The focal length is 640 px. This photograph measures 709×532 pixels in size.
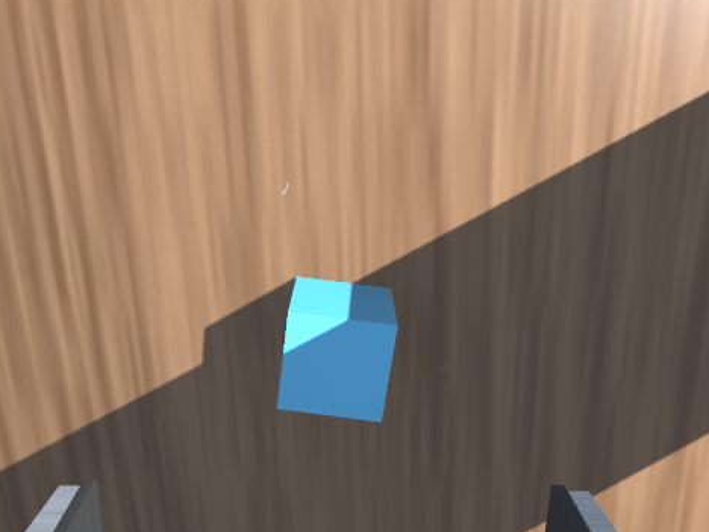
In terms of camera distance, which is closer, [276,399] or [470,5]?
[470,5]

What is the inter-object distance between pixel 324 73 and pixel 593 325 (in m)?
0.098

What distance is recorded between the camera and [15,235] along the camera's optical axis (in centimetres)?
16.7

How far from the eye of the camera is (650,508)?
0.195 meters

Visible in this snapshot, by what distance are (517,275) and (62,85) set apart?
12.6 centimetres

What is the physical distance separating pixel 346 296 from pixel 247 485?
72 millimetres

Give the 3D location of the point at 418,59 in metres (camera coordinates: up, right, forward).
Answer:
(0.050, 0.015, 0.155)

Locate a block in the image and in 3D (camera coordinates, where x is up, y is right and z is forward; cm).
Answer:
(338, 349), at (-2.0, -0.4, 15.0)

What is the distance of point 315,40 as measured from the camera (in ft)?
0.503

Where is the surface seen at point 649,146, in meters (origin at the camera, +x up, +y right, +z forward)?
(0.030, 0.073, 0.162)

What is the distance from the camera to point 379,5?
151 mm

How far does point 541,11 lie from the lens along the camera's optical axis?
152 millimetres

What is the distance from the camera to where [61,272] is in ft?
0.560

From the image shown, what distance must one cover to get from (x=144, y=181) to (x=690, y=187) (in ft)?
0.455

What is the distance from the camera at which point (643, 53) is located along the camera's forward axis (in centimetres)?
15.5

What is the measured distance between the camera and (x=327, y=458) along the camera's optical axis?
189 mm
